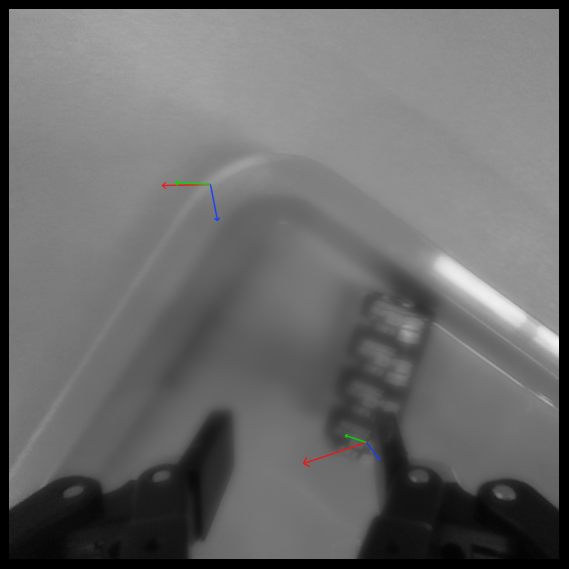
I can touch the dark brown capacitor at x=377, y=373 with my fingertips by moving 2.7 centimeters right, 2.5 centimeters up and 1.0 centimeters forward.
